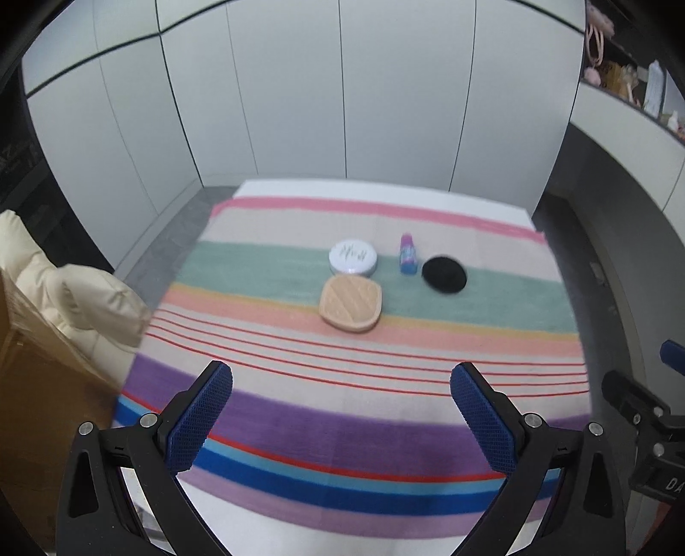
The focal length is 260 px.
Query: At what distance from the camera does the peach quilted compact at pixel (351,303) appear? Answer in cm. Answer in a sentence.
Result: The estimated depth of the peach quilted compact at pixel (351,303) from the camera is 26.4 cm.
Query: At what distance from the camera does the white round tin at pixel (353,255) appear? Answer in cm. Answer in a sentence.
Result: The estimated depth of the white round tin at pixel (353,255) from the camera is 30.3 cm.
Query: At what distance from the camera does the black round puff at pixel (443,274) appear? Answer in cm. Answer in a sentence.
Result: The estimated depth of the black round puff at pixel (443,274) from the camera is 29.2 cm.
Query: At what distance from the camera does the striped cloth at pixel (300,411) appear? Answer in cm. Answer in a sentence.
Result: The estimated depth of the striped cloth at pixel (300,411) from the camera is 21.6 cm.
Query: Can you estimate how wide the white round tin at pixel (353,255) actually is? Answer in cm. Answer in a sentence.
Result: The breadth of the white round tin at pixel (353,255) is about 5.7 cm.
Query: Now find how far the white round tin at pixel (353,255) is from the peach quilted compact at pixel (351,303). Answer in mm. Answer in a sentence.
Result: The actual distance between the peach quilted compact at pixel (351,303) and the white round tin at pixel (353,255) is close to 65 mm.
